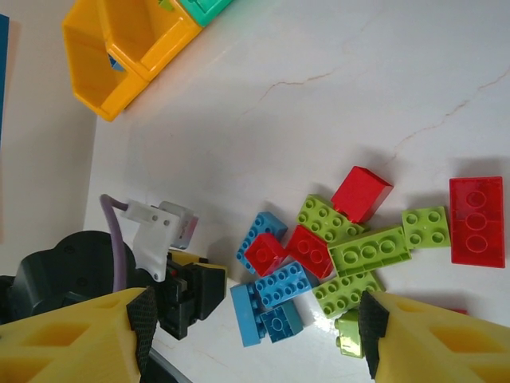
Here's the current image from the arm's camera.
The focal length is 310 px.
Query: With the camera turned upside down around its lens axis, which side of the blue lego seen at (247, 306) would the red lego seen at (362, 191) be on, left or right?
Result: left
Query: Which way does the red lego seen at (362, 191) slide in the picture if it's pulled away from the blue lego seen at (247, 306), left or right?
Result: right
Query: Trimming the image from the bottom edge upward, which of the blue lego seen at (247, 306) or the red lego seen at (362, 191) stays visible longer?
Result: the red lego
